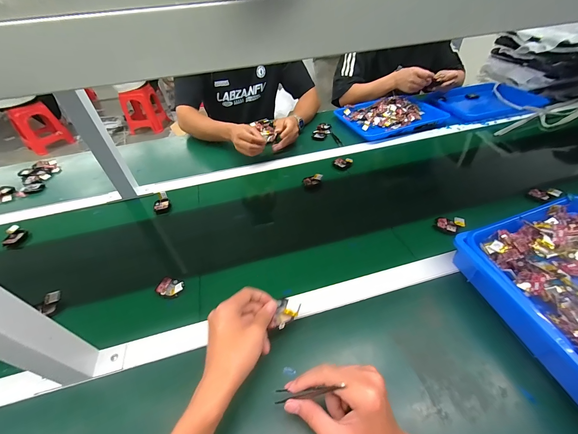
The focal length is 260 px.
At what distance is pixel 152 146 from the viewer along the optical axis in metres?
0.88

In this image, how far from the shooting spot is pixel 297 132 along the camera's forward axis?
0.79m

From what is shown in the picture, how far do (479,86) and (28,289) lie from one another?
5.326 feet

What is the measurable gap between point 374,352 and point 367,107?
84.4 cm

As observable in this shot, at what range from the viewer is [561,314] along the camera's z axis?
35.3cm

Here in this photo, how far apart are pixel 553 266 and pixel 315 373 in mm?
409

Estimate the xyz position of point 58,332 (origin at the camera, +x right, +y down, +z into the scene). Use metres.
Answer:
(-0.294, 0.148, 0.330)

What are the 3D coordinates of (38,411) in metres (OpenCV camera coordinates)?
(-0.351, 0.271, 0.362)

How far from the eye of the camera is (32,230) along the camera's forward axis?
0.61m

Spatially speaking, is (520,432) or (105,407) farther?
(105,407)

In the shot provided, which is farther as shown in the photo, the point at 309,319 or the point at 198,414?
the point at 309,319

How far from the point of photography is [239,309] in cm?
33.8

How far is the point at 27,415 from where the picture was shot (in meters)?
0.36

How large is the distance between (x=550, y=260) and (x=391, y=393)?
33.0cm

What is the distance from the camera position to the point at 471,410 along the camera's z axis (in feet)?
1.07

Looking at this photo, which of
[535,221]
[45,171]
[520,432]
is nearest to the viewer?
[520,432]

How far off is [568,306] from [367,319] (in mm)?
268

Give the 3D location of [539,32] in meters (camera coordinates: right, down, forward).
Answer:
(0.821, -0.603, 0.846)

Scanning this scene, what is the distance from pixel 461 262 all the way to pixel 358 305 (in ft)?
0.65

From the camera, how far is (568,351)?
31.6cm

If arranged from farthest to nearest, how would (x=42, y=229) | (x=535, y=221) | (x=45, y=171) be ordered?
(x=45, y=171) > (x=42, y=229) > (x=535, y=221)

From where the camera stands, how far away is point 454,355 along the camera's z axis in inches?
15.15
